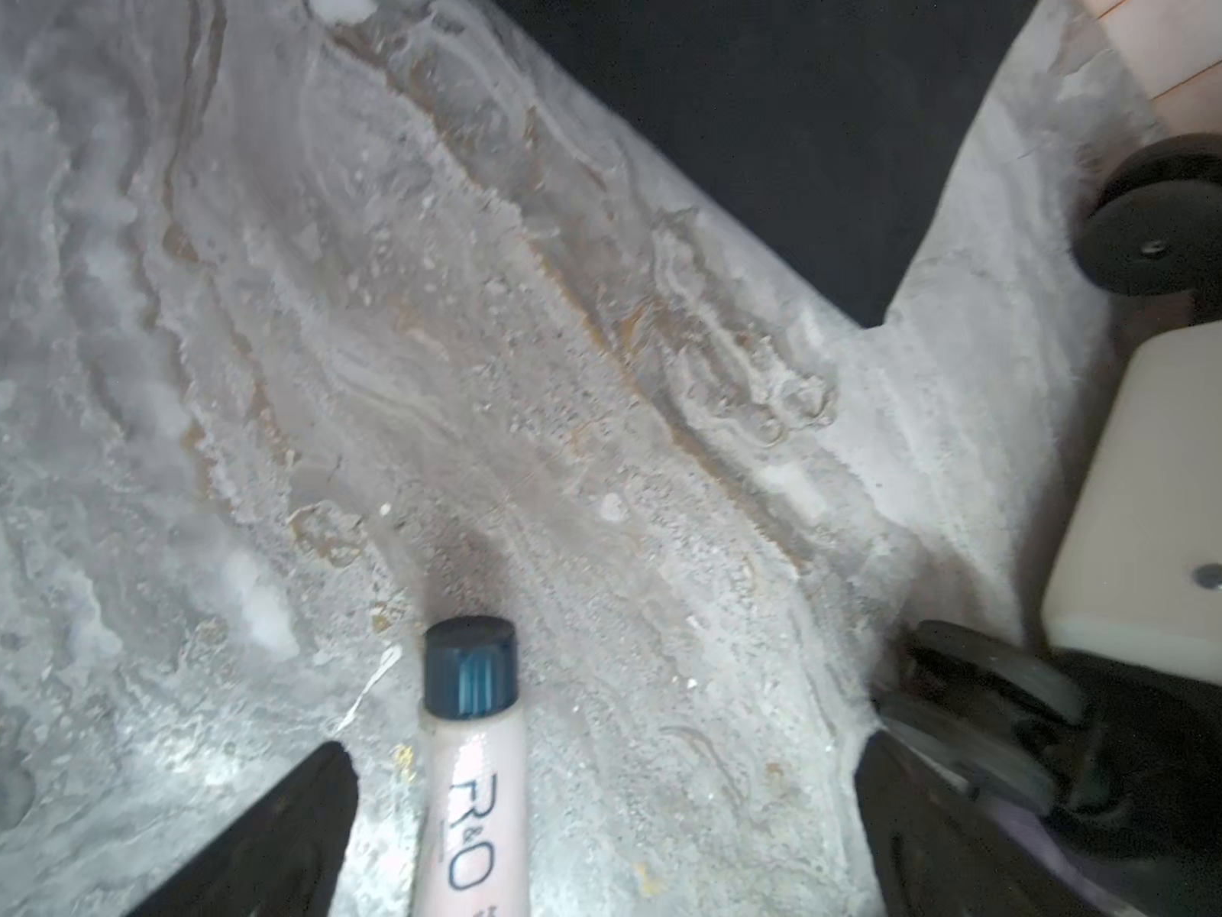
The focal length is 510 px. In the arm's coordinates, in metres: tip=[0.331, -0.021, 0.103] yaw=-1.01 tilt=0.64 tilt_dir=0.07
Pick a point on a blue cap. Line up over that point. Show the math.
Blue cap: at (469, 644)
Where the gripper would land: (514, 655)
Offset right in the image ≈ -0.018 m
Offset up in the image ≈ 0.010 m
Image right, in the arm's axes = (cos(yaw), sin(yaw)) = (cos(-1.01), sin(-1.01)) = (0.532, -0.847)
Image up, in the arm's axes = (-sin(yaw), cos(yaw)) = (0.847, 0.532)
Move = offset right × image right + offset up × image up = -0.018 × (0.532, -0.847) + 0.010 × (0.847, 0.532) = (-0.001, 0.021) m
New position = tip + move = (0.331, -0.021) + (-0.001, 0.021) = (0.330, 0.000) m
Length of the move = √((-0.001)² + 0.021²) = 0.021 m
Lined up to begin with (within 0.02 m)? 0.021 ≥ 0.02, so no
